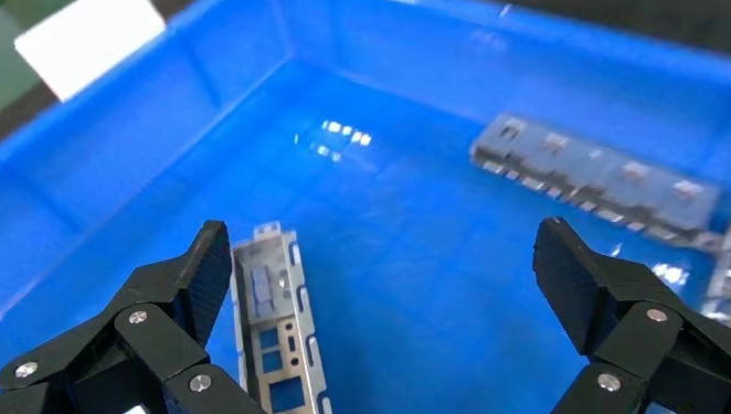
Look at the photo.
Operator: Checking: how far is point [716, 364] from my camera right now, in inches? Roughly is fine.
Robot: 4 inches
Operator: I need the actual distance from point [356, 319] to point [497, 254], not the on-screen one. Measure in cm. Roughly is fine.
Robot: 8 centimetres
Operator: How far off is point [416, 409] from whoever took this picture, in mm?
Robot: 197 millimetres
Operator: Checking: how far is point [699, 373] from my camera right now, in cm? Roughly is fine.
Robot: 10 centimetres
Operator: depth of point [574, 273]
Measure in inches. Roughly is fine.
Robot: 5 inches
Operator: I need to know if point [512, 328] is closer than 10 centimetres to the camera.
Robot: no
